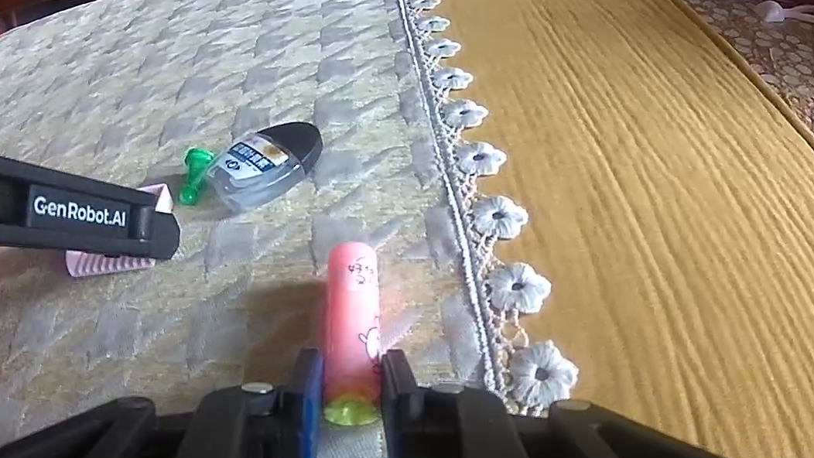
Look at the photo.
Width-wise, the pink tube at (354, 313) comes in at 1.5 centimeters.
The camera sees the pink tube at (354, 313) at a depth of 15.0 centimeters.
